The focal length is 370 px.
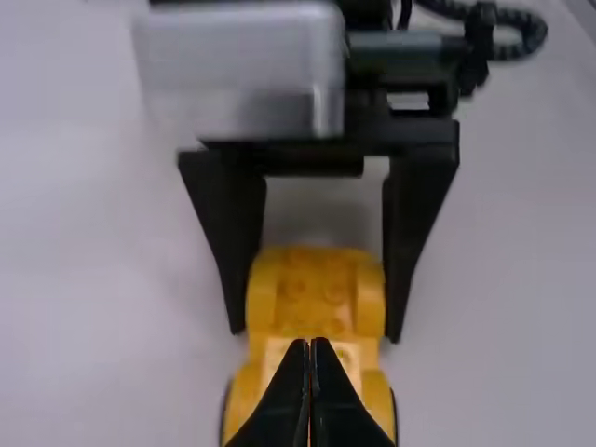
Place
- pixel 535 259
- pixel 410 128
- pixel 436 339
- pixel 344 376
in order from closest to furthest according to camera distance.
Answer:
1. pixel 344 376
2. pixel 410 128
3. pixel 436 339
4. pixel 535 259

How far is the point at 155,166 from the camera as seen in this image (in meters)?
0.237

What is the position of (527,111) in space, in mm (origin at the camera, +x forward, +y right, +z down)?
(272, 167, -87)

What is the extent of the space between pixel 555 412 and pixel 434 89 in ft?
0.464

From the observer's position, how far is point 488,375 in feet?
0.524

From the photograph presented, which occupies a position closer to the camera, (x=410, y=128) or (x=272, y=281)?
(x=410, y=128)

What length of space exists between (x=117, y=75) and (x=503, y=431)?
1.153 feet

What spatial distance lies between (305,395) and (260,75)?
63 mm

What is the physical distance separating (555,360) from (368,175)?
137 millimetres

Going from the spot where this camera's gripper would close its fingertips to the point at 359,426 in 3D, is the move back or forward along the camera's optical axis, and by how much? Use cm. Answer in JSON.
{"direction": "back", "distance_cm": 3.9}

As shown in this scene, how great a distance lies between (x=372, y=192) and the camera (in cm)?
22.3

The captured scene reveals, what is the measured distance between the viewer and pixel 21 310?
0.178m

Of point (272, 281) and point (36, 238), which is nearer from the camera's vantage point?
point (272, 281)

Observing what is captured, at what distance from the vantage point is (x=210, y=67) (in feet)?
0.245

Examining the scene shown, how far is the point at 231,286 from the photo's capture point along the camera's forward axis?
0.153 metres

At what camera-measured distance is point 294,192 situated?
22.4 cm

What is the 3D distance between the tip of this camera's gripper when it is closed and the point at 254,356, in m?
0.052

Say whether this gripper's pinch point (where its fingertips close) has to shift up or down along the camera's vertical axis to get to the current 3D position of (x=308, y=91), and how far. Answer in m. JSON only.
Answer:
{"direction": "up", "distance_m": 0.062}

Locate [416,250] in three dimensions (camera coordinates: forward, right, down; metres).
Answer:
(0.136, 0.041, 0.009)

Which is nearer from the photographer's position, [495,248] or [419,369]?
[419,369]

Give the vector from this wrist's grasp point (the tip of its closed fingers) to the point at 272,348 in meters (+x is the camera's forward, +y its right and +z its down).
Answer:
(0.044, -0.013, 0.012)

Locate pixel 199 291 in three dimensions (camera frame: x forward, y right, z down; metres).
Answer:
(0.184, -0.054, 0.033)

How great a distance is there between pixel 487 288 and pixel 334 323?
91 mm

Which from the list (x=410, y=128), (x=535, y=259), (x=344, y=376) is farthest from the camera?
(x=535, y=259)

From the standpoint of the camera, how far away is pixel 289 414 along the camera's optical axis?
0.058 meters

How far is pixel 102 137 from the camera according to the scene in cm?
25.4

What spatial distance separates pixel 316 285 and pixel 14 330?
0.147 metres
